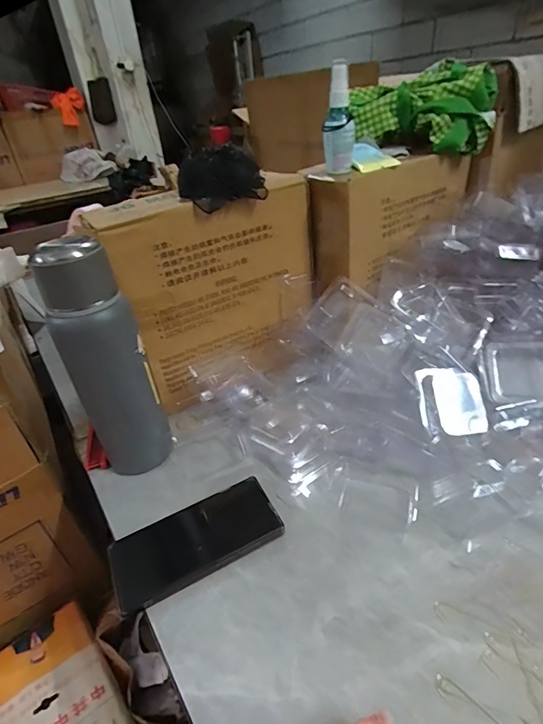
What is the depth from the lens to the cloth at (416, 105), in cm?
59.2
